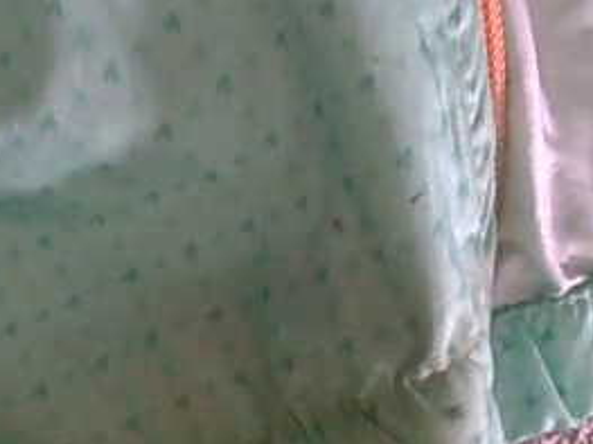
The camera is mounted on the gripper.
Question: From this vantage point, how far off is the spot at [314, 57]? Measure in cm. Number only.
Answer: 10.4

Question: The spot at [287, 289] is how far from the camera? Measure in cm. Number only.
Answer: 11.5

Question: Give me the range from the camera to the spot at [147, 323]. Measure in cm. Number only.
Answer: 12.0

